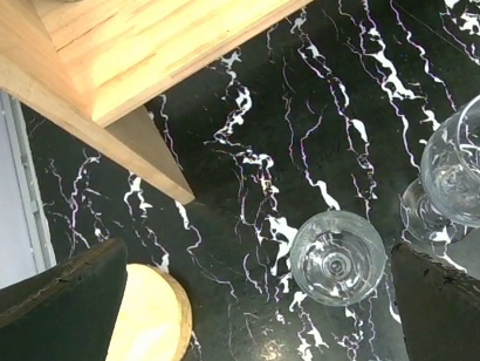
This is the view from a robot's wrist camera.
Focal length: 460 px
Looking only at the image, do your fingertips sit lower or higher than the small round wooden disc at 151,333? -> Higher.
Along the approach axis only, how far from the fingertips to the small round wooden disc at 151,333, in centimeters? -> Approximately 8.7 centimeters.
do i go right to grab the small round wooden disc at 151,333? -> No.
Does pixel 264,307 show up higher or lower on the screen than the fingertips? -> Lower.
